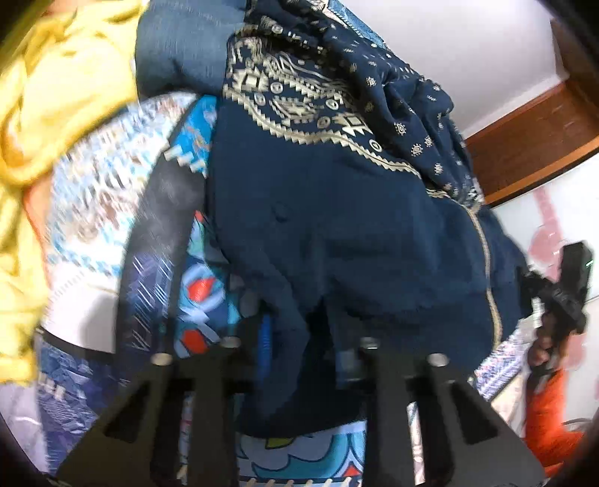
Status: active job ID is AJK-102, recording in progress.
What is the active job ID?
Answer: AJK-102
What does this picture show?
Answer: A black gripper is held over a dark navy garment with gold-coloured trim, lying on colourful patterned fabric.
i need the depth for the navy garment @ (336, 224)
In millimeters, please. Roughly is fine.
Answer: Looks like 117 millimeters.
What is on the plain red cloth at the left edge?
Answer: The plain cloth at the left edge is yellow, not red.
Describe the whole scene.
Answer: A dark navy garment with decorative light trim lies across brightly patterned fabric, with yellow cloth on the left. Black gripper jaws reach in from the bottom, and at the right a hand by an orange sleeve holds another black device. A brown wooden surface and pale areas are visible at the upper right.
